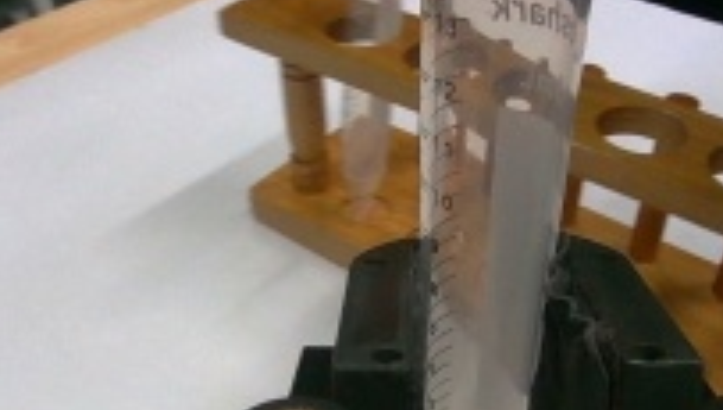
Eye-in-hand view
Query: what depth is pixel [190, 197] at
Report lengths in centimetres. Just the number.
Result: 31.9
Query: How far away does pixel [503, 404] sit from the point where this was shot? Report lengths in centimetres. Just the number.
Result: 9.2
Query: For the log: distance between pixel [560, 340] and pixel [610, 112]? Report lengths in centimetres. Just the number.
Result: 12.9
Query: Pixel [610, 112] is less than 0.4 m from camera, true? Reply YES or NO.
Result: YES.
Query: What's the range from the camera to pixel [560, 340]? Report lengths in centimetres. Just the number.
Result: 8.6
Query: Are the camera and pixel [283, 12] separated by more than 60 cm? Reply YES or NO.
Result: NO.
